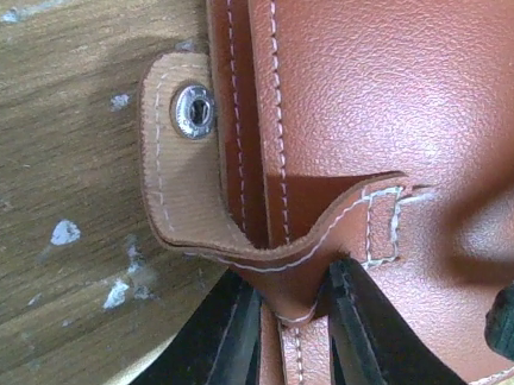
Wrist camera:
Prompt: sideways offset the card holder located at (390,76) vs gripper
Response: 1.7 centimetres to the right

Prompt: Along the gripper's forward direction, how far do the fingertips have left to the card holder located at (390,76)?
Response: around 0.8 centimetres

